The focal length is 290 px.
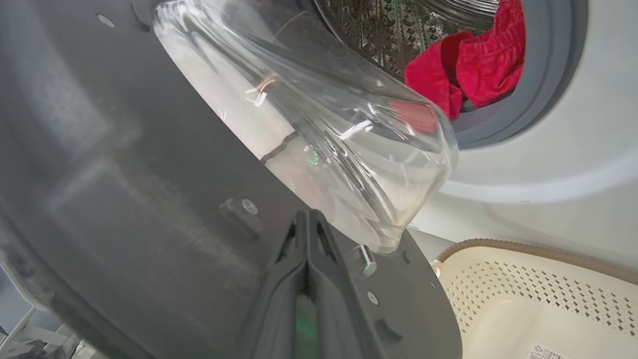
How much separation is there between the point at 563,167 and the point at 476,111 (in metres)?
0.112

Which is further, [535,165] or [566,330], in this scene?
[566,330]

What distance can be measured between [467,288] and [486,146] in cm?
25.2

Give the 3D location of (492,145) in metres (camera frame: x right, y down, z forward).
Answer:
(0.173, -0.034, 0.298)

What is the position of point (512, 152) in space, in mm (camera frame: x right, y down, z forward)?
(182, -25, 282)

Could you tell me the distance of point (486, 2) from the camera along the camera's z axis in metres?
0.442

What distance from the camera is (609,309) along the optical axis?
33.0cm

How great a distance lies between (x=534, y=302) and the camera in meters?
0.430

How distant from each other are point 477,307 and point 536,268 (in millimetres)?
132

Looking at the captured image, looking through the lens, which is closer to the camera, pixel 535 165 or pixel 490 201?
pixel 535 165

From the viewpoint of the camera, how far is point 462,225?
46.3 centimetres

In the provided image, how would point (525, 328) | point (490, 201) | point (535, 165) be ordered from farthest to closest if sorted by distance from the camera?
point (525, 328) → point (490, 201) → point (535, 165)

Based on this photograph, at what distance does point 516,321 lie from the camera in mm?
459

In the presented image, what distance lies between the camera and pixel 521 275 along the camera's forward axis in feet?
1.331

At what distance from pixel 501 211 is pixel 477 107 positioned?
13.1 cm

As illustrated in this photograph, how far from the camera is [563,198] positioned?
278 mm

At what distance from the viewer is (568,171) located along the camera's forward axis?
0.251m
